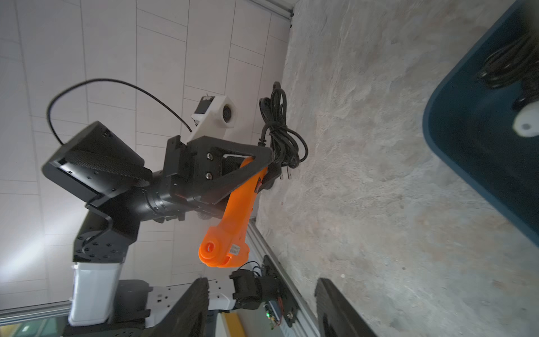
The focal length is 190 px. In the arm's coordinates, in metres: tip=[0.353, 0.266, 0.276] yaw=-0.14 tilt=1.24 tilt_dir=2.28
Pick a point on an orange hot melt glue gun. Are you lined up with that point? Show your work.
Orange hot melt glue gun: at (223, 250)
Spot straight below the gripper: (485, 254)
Offset right in the picture ≈ -0.091 m
Offset up in the picture ≈ 0.004 m
Picture right, in the arm's axes = (cos(yaw), sin(yaw)) = (cos(-0.14), sin(-0.14)) = (0.990, -0.140)
Picture up, in the arm's axes = (-sin(yaw), cos(yaw)) = (0.140, 0.990)
Move = offset right × picture right + offset up × picture up = -0.091 × (0.990, -0.140) + 0.004 × (0.140, 0.990) = (-0.090, 0.017) m
Target = tip + move = (0.353, 0.266) + (-0.090, 0.017) = (0.263, 0.283) m
Distance to move = √((-0.090)² + 0.017²) = 0.092 m
Lined up (within 0.02 m)? 0.092 ≥ 0.02, so no
